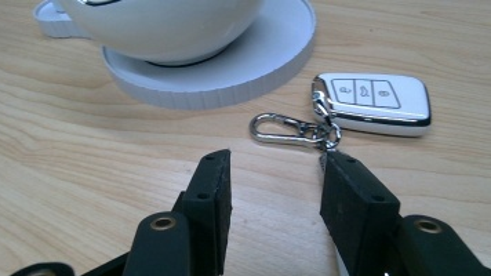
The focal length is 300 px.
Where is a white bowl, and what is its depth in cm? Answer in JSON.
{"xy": [168, 32], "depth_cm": 16.1}
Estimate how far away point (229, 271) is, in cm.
13.5
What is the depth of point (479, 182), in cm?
15.3
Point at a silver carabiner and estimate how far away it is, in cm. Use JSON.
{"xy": [313, 134], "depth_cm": 17.3}
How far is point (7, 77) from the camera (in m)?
0.238
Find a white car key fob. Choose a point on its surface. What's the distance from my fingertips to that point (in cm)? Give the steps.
Where the fingertips would meet: pixel (276, 182), depth ≈ 11.2 cm
White car key fob: pixel (374, 102), depth ≈ 17.0 cm
Forward = object depth − fingertip depth = 17.0 − 11.2 = 5.8 cm
Right of the fingertips ≈ 6.0 cm
Down from the fingertips ≈ -4.2 cm
Total distance = √(forward² + right² + down²) = √(5.8² + 6.0² + (-4.2)²) = 9.3 cm
